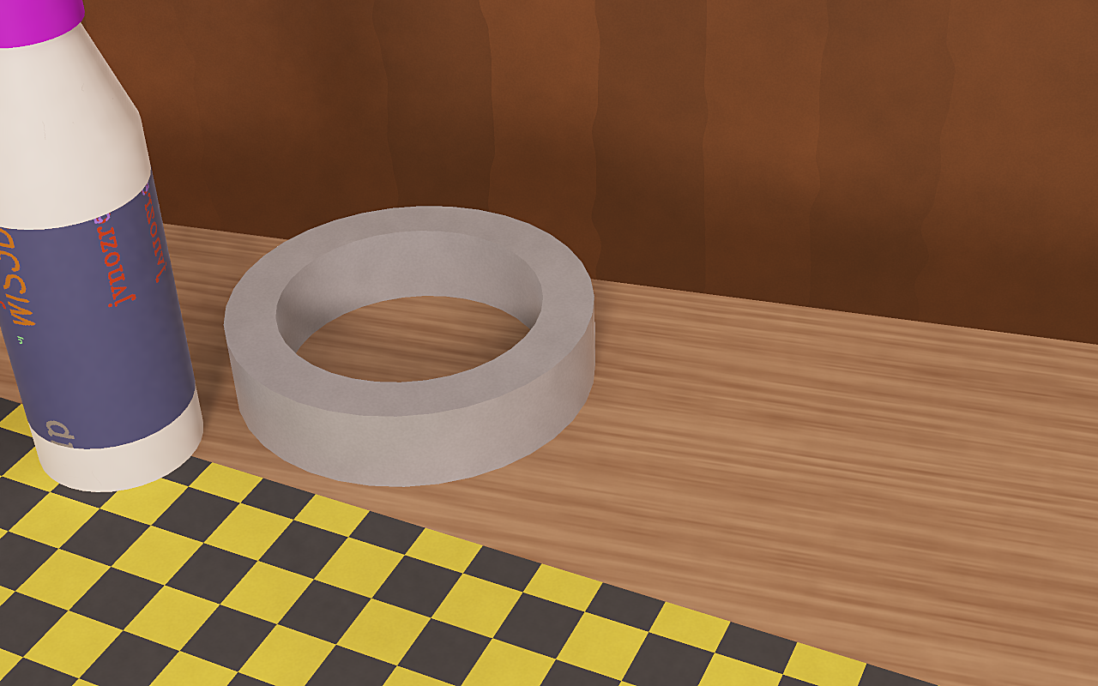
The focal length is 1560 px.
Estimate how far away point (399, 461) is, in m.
0.411
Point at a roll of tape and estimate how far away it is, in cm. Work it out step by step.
Pixel: (416, 414)
Edge pixels: (231, 361), (593, 331)
Size in the image = sqrt((593 - 231)^2 + (361 - 331)^2) = 363 px
Actual size: about 9.9 cm
Depth = focal length * actual size / size in the image = 1560 * 9.9 / 363 = 42.5 cm
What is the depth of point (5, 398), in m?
0.453
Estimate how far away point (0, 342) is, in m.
0.476
